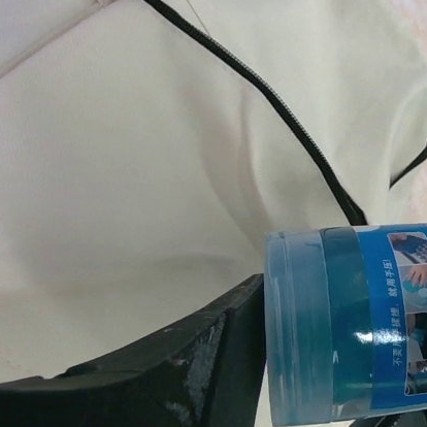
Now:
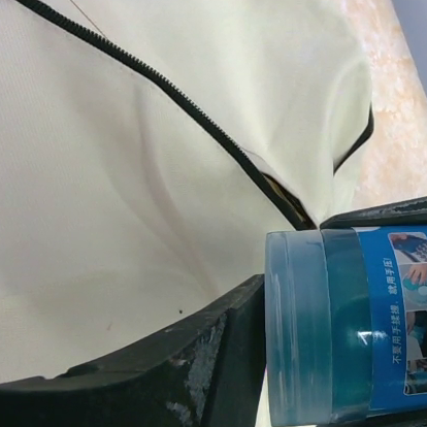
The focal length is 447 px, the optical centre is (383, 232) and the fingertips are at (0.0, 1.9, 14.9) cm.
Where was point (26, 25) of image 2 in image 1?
[156, 27]
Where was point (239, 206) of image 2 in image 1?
[317, 212]
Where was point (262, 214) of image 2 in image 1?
[332, 220]
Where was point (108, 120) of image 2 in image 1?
[213, 119]
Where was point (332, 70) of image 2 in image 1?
[401, 92]
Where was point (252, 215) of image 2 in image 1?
[327, 220]
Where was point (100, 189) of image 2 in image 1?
[196, 182]
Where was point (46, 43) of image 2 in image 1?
[170, 45]
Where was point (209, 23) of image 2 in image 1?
[297, 36]
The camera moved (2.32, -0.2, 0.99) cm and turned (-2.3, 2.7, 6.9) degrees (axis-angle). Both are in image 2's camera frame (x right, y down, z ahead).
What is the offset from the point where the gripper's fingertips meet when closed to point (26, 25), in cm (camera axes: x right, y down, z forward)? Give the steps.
Same point in image 1: (156, 27)
Lens distortion: small
Corrected for the turn = (156, 27) rotated by (2.3, -2.7, -6.9) degrees = (99, 31)
Shift in x = 99 − 26 = 73 px
Pixels from centre = 99 − 383 = -284 px
Depth = (focal length × move right − pixels from centre × move ahead) ÷ shift = (447 × 2.32 − (-284) × 0.99) ÷ 73 = (1037.04 − (-281.16)) ÷ 73 = 1318.2 ÷ 73 = 18.1 cm
Right of the camera ≈ -14.7 cm
Down from the camera ≈ -8.5 cm
From the fingertips = (right, down, depth) − fingertips = (-14.7, -8.5, 18.1) − (0.0, 1.9, 14.9) = (-14.7, -10.4, 3.2) cm
Between the fingers? no
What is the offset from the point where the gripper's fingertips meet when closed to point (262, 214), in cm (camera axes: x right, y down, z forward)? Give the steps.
Same point in image 1: (332, 220)
Lens distortion: small
Corrected for the turn = (332, 220) rotated by (2.3, -2.7, -6.9) degrees = (308, 209)
Shift in x = 308 − 262 = 46 px
Pixels from centre = 308 − 383 = -75 px
Depth = (focal length × move right − pixels from centre × move ahead) ÷ shift = (447 × 2.32 − (-75) × 0.99) ÷ 46 = (1037.04 − (-74.25)) ÷ 46 = 1111.29 ÷ 46 = 24.2 cm
Right of the camera = (x − centre x) × depth ÷ focal length = (262 − 383) × 24.2 ÷ 447 = -6.6 cm
Down from the camera = (y − centre y) × depth ÷ focal length = (214 − 232) × 24.2 ÷ 447 = -1.0 cm
From the fingertips = (right, down, depth) − fingertips = (-6.6, -1.0, 24.2) − (0.0, 1.9, 14.9) = (-6.6, -2.9, 9.3) cm
Between the fingers? no
